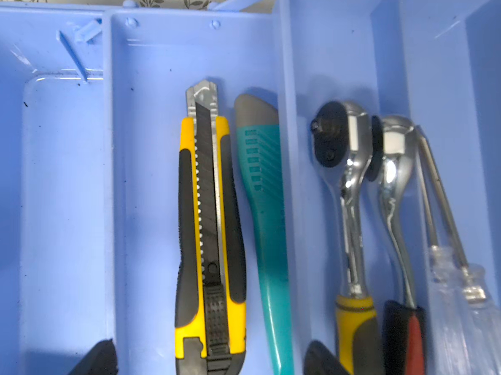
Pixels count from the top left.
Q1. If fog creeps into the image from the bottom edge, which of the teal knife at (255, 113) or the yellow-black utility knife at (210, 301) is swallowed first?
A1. the yellow-black utility knife

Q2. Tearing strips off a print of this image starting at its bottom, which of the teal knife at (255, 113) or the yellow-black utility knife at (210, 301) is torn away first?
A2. the yellow-black utility knife

